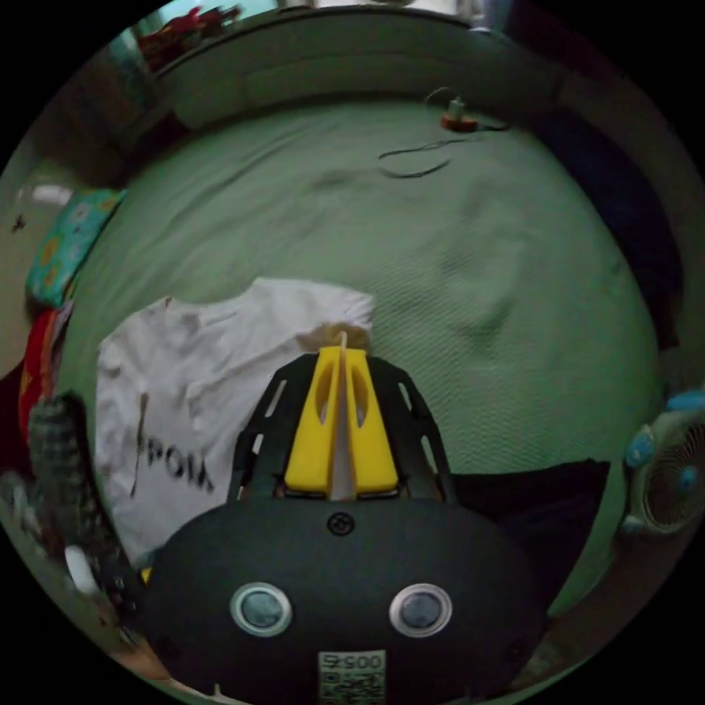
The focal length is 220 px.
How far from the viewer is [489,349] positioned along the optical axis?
0.927ft

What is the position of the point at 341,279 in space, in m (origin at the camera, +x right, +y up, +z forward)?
(-0.016, 0.112, 0.328)

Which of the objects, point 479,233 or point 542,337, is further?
point 479,233

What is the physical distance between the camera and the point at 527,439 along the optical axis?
0.243 m

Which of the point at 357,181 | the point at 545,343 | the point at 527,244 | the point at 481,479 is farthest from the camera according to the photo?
the point at 357,181

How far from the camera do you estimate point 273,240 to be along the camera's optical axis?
369 mm

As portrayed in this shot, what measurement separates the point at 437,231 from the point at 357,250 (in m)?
0.151

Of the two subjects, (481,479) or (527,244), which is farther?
(527,244)

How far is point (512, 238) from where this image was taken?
1.095 feet

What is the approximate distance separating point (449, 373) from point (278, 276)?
0.300 m

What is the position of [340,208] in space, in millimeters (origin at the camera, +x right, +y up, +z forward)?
(-23, 281, 380)

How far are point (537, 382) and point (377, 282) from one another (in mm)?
291

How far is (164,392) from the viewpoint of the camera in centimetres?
28.7

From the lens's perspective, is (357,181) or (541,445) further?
(357,181)

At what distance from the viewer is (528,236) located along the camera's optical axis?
1.095ft

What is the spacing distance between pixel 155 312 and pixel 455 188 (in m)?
0.686

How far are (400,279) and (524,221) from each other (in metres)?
0.349

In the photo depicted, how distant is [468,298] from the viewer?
306 millimetres

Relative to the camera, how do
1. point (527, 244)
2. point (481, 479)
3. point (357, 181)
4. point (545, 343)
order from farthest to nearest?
point (357, 181), point (527, 244), point (545, 343), point (481, 479)

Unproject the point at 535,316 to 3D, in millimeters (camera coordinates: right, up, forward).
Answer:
(305, 61, 290)

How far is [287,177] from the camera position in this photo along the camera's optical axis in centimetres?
43.1

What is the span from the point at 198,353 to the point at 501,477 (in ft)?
1.569

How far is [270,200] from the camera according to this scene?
16.09 inches
